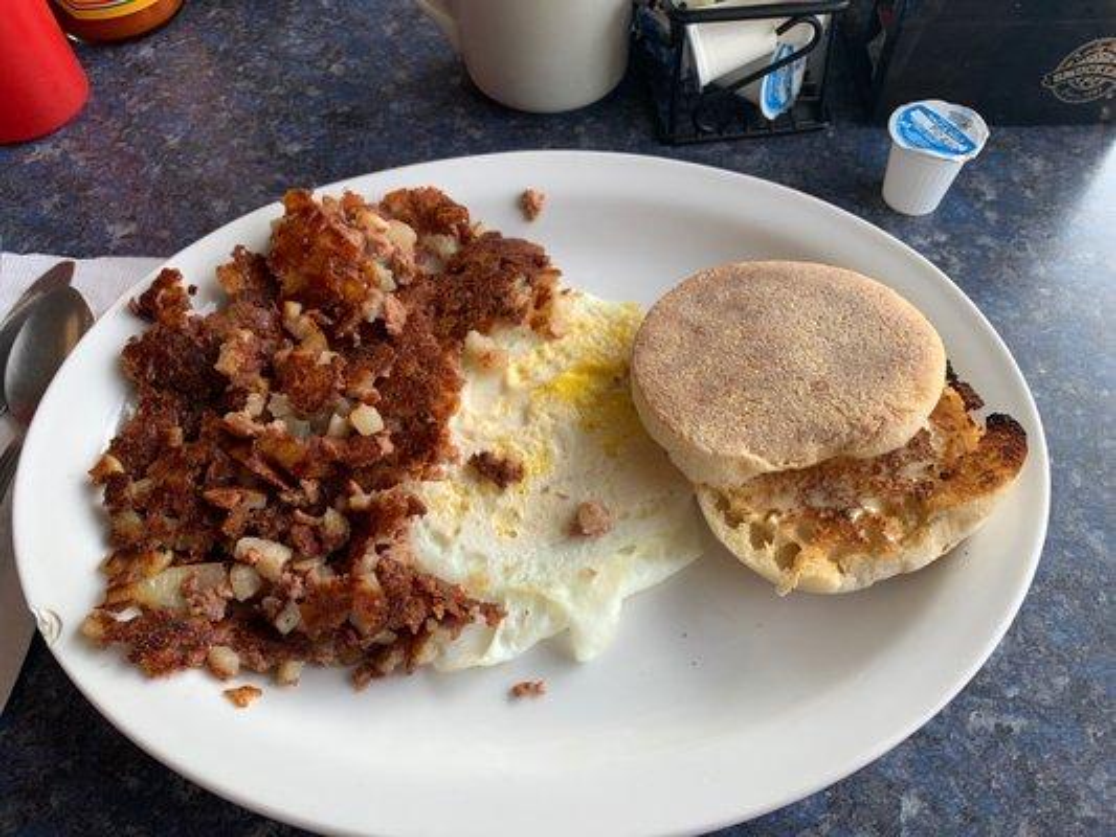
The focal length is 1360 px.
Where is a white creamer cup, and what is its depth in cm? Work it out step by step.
Pixel: (928, 153)
Edge pixels: (895, 210), (957, 105)
Size in pixels = sqrt((957 - 895)^2 + (210 - 105)^2) = 122 px
Real size: about 4.5 cm
Distance = focal length * real size / size in pixels = 1360 * 4.5 / 122 = 50.2 cm
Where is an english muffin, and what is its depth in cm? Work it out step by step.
Pixel: (819, 421)
Edge pixels: (652, 308), (974, 530)
Size in pixels = sqrt((974 - 652)^2 + (530 - 308)^2) = 391 px
Real size: about 11.7 cm
Distance = focal length * real size / size in pixels = 1360 * 11.7 / 391 = 40.7 cm
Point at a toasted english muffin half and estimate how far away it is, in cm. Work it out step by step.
Pixel: (874, 503)
Edge pixels: (735, 553), (1024, 448)
Size in pixels = sqrt((1024 - 735)^2 + (553 - 448)^2) = 307 px
Real size: about 9.1 cm
Distance = focal length * real size / size in pixels = 1360 * 9.1 / 307 = 40.3 cm
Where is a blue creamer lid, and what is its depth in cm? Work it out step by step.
Pixel: (939, 128)
Edge pixels: (888, 120), (987, 137)
Size in pixels = sqrt((987 - 888)^2 + (137 - 120)^2) = 100 px
Real size: about 3.7 cm
Distance = focal length * real size / size in pixels = 1360 * 3.7 / 100 = 50.3 cm
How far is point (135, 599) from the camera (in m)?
0.395
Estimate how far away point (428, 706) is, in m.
0.395
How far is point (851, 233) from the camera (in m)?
0.465
